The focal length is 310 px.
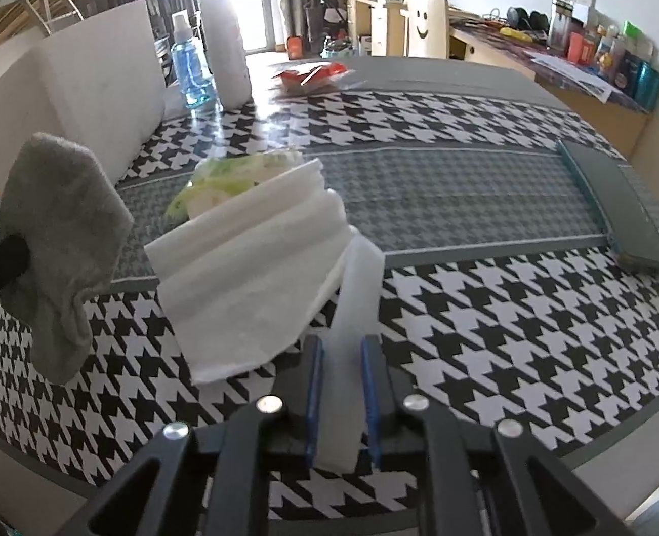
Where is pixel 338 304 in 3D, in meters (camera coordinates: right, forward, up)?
(0.004, 0.139, -0.016)

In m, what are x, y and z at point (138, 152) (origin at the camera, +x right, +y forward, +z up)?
(-0.201, 0.264, 0.120)

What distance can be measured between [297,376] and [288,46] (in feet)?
11.267

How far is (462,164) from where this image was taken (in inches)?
8.47

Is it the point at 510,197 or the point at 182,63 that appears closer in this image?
the point at 510,197

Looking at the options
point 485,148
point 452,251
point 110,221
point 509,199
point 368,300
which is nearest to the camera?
point 110,221

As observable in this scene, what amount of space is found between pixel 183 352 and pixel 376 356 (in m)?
0.095

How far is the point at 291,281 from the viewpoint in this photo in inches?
6.03

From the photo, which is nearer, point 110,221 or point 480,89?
point 110,221

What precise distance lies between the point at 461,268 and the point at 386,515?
0.419ft

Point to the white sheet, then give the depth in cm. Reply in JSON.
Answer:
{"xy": [248, 264], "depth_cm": 15.5}

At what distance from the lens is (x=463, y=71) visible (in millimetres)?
366

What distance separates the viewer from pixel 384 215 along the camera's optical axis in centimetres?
18.5

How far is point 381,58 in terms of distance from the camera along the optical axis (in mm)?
397

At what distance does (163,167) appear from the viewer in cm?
24.1

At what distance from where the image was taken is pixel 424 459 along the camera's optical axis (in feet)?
0.189

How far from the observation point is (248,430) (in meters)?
0.066

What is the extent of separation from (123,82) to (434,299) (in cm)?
32.7
